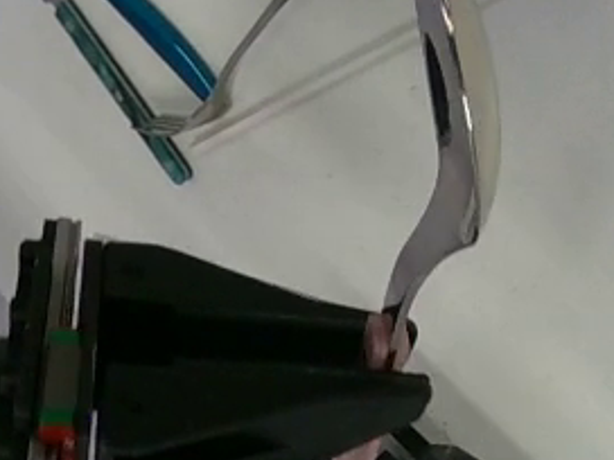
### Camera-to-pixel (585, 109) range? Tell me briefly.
I'd estimate 0.310 m.

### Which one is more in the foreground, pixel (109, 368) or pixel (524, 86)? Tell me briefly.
Pixel (109, 368) is nearer.

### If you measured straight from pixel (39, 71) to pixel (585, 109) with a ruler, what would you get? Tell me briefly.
I'd say 0.345 m.

